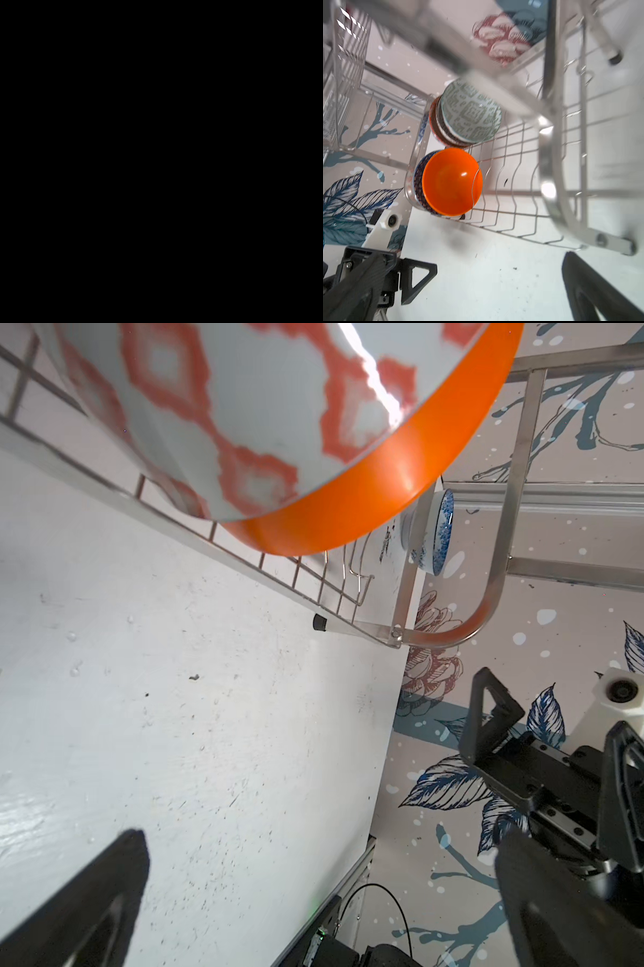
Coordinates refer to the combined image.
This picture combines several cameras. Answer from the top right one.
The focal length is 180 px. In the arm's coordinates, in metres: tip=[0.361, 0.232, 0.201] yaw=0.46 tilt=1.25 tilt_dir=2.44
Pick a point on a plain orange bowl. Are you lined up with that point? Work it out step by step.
Plain orange bowl: at (451, 182)
Spot straight below the gripper: (606, 273)
Offset right in the image ≈ -0.182 m
Offset up in the image ≈ 0.145 m
Image right, in the arm's axes = (cos(yaw), sin(yaw)) = (cos(0.46), sin(0.46)) = (0.896, 0.444)
Image up, in the arm's axes = (-sin(yaw), cos(yaw)) = (-0.444, 0.896)
Move = offset right × image right + offset up × image up = -0.182 × (0.896, 0.444) + 0.145 × (-0.444, 0.896) = (-0.227, 0.049) m
New position = tip + move = (0.361, 0.232) + (-0.227, 0.049) = (0.134, 0.281) m
Length of the move = √((-0.227)² + 0.049²) = 0.232 m
Lined up (within 0.02 m)? 0.232 ≥ 0.02, so no
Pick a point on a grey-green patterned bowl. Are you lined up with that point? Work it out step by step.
Grey-green patterned bowl: at (469, 114)
Spot straight below the gripper: (606, 273)
Offset right in the image ≈ -0.125 m
Offset up in the image ≈ 0.271 m
Image right, in the arm's axes = (cos(yaw), sin(yaw)) = (cos(0.46), sin(0.46)) = (0.896, 0.444)
Image up, in the arm's axes = (-sin(yaw), cos(yaw)) = (-0.444, 0.896)
Move = offset right × image right + offset up × image up = -0.125 × (0.896, 0.444) + 0.271 × (-0.444, 0.896) = (-0.232, 0.187) m
New position = tip + move = (0.361, 0.232) + (-0.232, 0.187) = (0.129, 0.419) m
Length of the move = √((-0.232)² + 0.187²) = 0.298 m
Lined up (within 0.02 m)? 0.298 ≥ 0.02, so no
